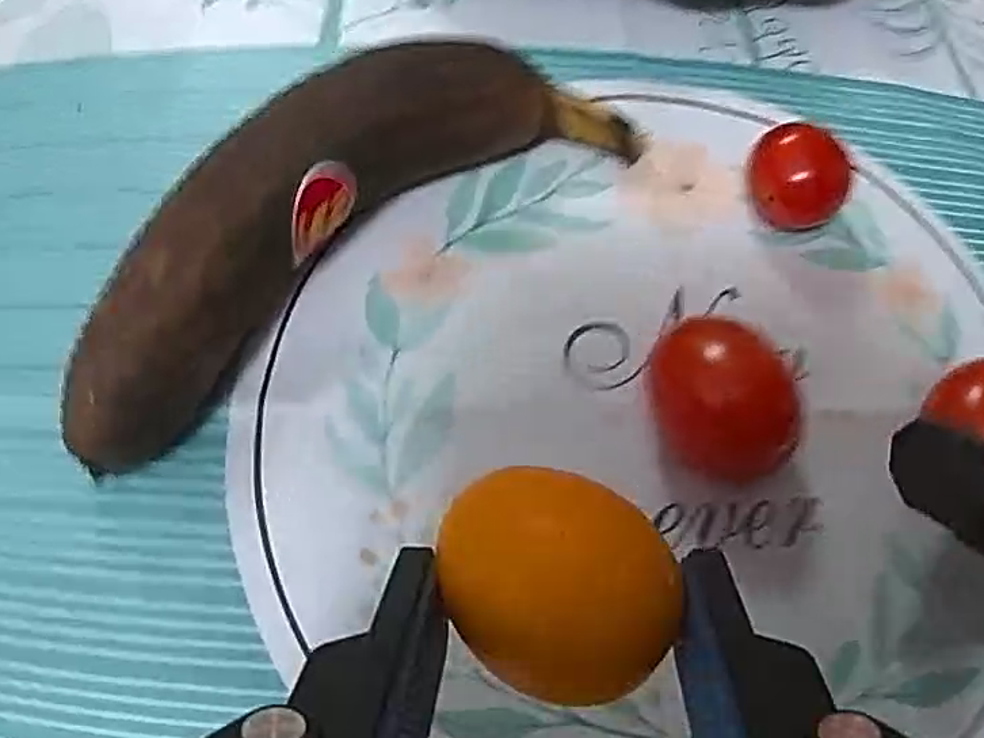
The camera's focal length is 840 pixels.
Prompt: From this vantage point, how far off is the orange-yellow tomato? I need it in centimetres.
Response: ~10.7 cm.

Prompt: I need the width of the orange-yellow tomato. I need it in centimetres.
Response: ~3.7 cm.

